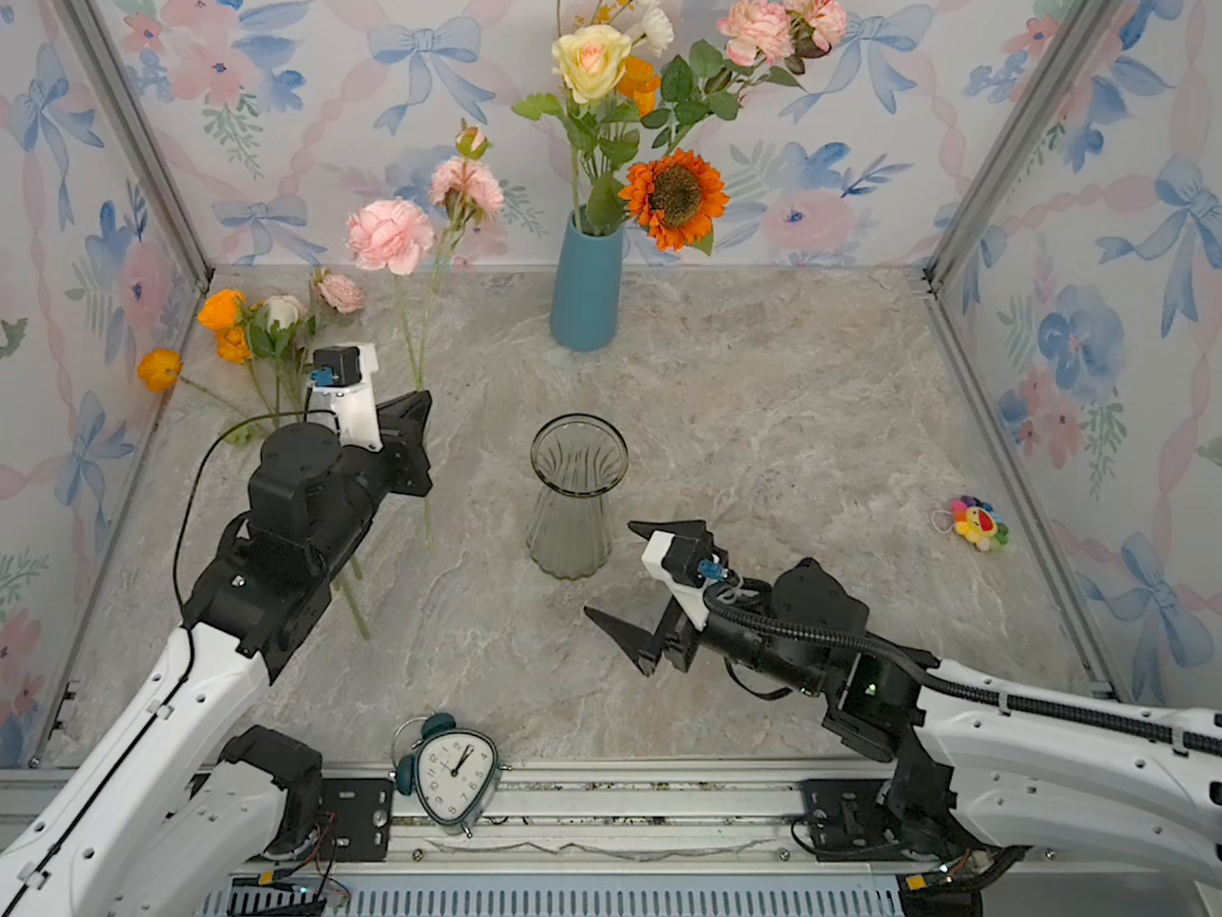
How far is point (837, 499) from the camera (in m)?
0.989
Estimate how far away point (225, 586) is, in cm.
55.2
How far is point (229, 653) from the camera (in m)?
0.513
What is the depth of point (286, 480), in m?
0.538
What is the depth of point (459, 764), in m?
0.755
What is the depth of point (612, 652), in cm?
86.5
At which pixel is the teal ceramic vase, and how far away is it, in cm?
(586, 288), 109.0 cm
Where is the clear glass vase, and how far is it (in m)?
(570, 519), 0.909 m
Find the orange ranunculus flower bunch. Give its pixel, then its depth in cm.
(222, 313), 111.6 cm
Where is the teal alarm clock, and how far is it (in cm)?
(452, 770), 75.2 cm
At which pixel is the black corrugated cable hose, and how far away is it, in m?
(897, 653), 0.520 m
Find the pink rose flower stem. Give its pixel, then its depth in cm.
(351, 298), 114.7 cm
